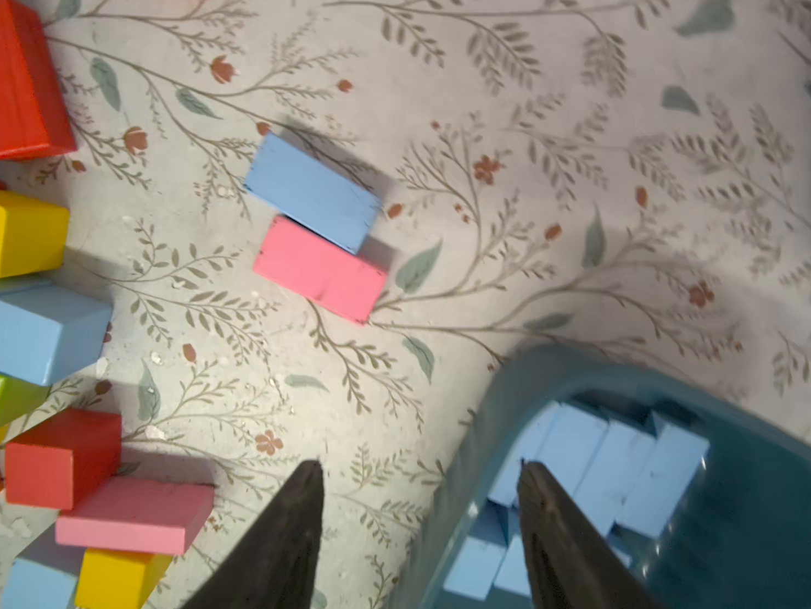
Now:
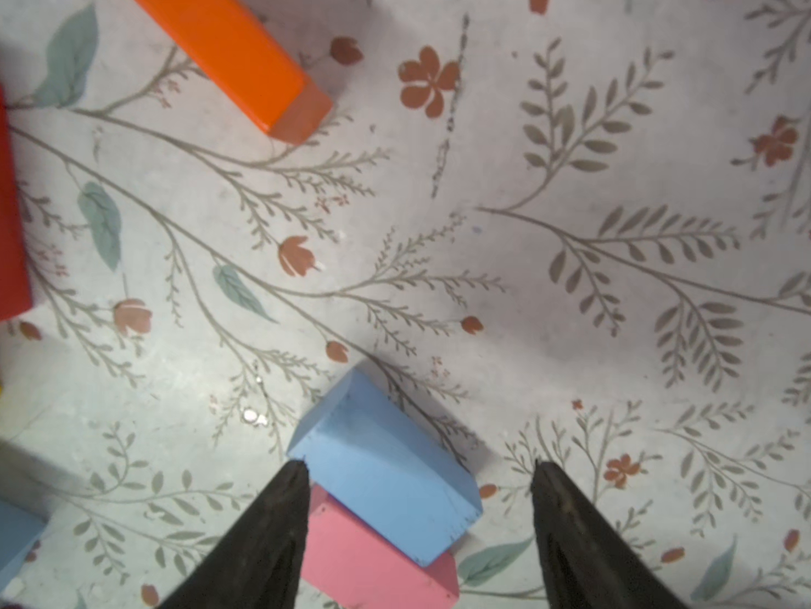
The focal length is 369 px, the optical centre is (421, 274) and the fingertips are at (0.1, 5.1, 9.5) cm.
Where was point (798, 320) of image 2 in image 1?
[567, 19]
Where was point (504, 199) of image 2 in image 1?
out of view
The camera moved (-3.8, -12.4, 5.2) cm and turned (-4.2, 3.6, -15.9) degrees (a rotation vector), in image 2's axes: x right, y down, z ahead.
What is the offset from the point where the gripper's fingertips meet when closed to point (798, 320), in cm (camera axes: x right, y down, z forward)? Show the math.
Same point in image 1: (567, 19)
Lens distortion: small, but non-square pixels can throw off triangulation
Depth by eye ≈ 12.7 cm
Right of the camera = (x − centre x) × depth ÷ focal length = (798 − 421) × 12.7 ÷ 369 = 13.0 cm
Down from the camera = (y − centre y) × depth ÷ focal length = (320 − 274) × 12.7 ÷ 369 = 1.6 cm
Offset = (right, down, depth) − fingertips = (13.0, 1.6, 12.7) − (0.1, 5.1, 9.5) = (12.9, -3.5, 3.2) cm
Between the fingers? no
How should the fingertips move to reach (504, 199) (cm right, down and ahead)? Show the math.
Same point in image 1: out of view, so can't triangulate
Depth by eye ≈ 11.1 cm
Right of the camera ≈ 2.5 cm
Down from the camera ≈ -2.1 cm
Offset = (right, down, depth) − fingertips = (2.5, -2.1, 11.1) − (0.1, 5.1, 9.5) = (2.4, -7.2, 1.6) cm
Between the fingers? no
